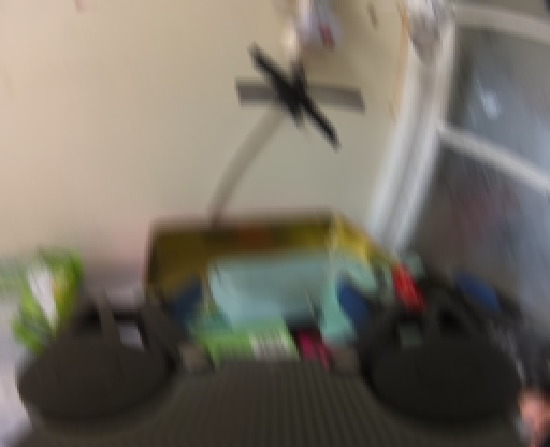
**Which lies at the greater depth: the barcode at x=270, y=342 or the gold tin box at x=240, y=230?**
Looking at the barcode at x=270, y=342 and the gold tin box at x=240, y=230, the one further back is the gold tin box.

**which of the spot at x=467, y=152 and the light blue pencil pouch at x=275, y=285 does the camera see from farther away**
Of the two, the spot at x=467, y=152 and the light blue pencil pouch at x=275, y=285, the farther is the spot at x=467, y=152.

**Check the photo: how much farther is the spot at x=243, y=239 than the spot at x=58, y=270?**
Subtracting the depth of the spot at x=58, y=270 from that of the spot at x=243, y=239 gives 6.1 inches.

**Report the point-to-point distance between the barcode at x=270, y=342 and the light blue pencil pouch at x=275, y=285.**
The barcode at x=270, y=342 and the light blue pencil pouch at x=275, y=285 sit about 2.4 inches from each other.

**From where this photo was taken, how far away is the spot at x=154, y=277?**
The z-distance from the camera to the spot at x=154, y=277 is 11.9 inches.

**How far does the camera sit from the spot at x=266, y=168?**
The spot at x=266, y=168 has a depth from the camera of 14.3 inches.

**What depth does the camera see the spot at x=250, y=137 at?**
The spot at x=250, y=137 lies at roughly 13.0 inches from the camera.

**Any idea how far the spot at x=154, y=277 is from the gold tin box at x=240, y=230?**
The segment joining the spot at x=154, y=277 and the gold tin box at x=240, y=230 has a length of 5.3 inches.

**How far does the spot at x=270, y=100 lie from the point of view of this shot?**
From the lens, the spot at x=270, y=100 is about 12.4 inches away.

